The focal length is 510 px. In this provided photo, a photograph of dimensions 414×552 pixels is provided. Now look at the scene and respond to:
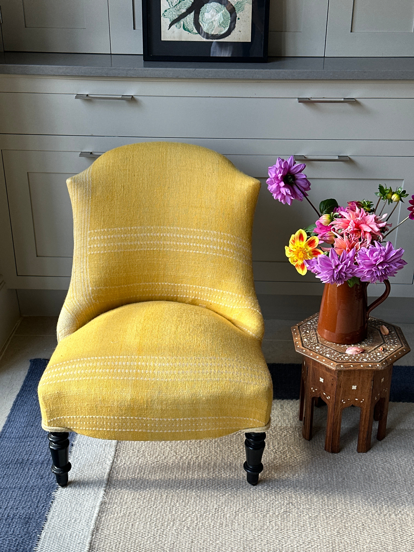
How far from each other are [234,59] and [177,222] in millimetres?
714

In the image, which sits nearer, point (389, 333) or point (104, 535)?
point (104, 535)

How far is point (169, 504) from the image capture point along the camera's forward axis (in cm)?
141

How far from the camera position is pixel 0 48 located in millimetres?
2072

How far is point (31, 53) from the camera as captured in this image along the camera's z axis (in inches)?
81.1

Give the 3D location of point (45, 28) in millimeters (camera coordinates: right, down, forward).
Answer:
(-643, -983, 2035)

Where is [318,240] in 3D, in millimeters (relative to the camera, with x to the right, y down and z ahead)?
(294, -93, 1354)

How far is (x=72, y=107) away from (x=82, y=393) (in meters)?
1.06

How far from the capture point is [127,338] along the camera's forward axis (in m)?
1.38

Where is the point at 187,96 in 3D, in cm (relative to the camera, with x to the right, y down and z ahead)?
(-7, -63, 180)

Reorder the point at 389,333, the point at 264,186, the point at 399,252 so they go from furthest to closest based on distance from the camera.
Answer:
the point at 264,186, the point at 389,333, the point at 399,252

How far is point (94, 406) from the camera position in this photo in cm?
127

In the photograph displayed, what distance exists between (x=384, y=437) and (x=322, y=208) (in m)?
0.77

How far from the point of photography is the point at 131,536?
1.32 m

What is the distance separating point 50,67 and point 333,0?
3.60ft

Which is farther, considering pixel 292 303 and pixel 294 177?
pixel 292 303

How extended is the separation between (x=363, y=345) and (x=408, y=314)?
0.86 m

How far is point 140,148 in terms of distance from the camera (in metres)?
1.61

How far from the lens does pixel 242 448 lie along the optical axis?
5.25ft

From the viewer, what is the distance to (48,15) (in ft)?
6.63

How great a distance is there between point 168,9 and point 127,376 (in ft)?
4.39

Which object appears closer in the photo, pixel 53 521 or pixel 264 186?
pixel 53 521

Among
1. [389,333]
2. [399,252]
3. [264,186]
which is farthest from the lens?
[264,186]
